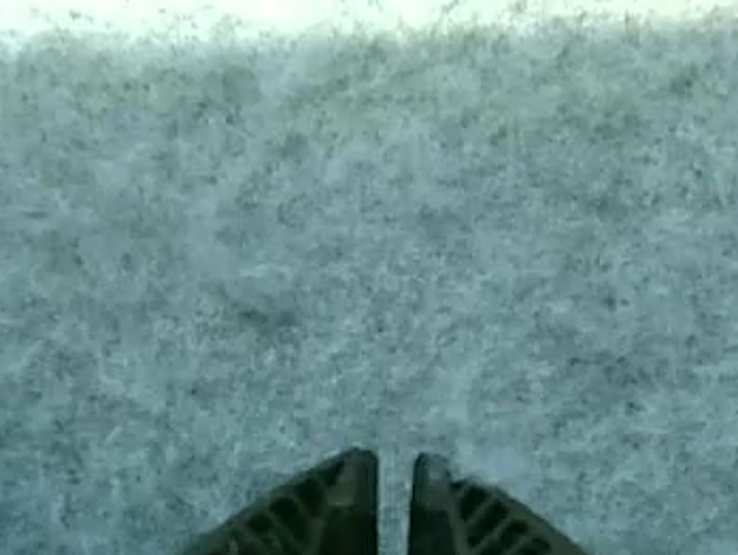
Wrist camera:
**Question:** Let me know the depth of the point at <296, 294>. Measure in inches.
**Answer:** About 6.3 in

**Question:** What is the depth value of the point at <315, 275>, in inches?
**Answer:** About 6.3 in

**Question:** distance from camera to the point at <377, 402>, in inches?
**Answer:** About 6.0 in

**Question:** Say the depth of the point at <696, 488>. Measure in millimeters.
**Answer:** About 146 mm

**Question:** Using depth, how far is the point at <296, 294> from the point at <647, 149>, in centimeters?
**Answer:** About 6.5 cm

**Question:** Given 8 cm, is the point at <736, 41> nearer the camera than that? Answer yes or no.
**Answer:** No

